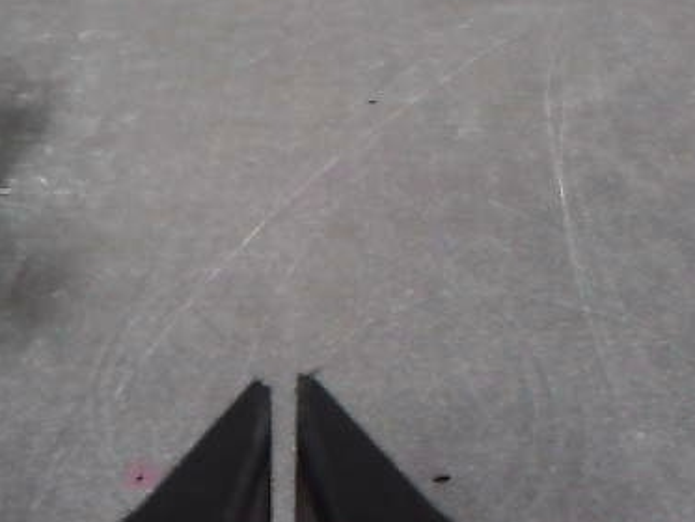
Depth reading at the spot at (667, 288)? about 339 millimeters
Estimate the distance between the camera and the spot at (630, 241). about 362 millimeters
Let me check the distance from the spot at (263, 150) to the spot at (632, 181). about 173 millimeters
